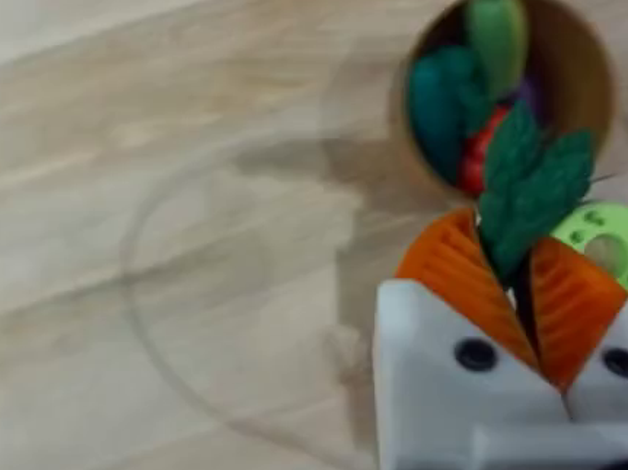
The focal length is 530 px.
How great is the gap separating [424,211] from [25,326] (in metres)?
0.331

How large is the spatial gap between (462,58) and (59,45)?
339 millimetres

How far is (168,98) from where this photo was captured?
1.513 feet

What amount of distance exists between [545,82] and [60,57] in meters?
0.396

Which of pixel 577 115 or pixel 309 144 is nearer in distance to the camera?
pixel 577 115

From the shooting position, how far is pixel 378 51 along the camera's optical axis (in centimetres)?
46.0

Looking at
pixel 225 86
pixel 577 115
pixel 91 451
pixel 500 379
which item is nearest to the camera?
pixel 500 379

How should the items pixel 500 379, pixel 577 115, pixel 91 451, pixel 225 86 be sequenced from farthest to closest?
1. pixel 225 86
2. pixel 91 451
3. pixel 577 115
4. pixel 500 379

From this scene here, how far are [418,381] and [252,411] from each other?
1.115 feet

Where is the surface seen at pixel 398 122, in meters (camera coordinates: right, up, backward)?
(0.073, 0.096, -0.450)

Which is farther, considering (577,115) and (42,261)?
(42,261)

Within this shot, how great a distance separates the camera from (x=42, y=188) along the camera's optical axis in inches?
17.86

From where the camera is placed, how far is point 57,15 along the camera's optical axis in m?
0.475

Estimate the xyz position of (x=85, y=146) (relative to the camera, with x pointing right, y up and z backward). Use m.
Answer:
(-0.188, 0.073, -0.458)

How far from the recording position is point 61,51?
470 millimetres

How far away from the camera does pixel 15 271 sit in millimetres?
444

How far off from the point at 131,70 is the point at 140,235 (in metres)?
0.141

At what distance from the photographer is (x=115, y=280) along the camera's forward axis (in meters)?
0.440

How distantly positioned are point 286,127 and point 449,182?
156 mm

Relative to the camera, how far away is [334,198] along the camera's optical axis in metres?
0.442

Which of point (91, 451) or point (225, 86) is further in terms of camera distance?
point (225, 86)

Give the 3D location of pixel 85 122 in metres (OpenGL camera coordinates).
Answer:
(-0.189, 0.093, -0.461)

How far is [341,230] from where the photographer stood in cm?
43.8
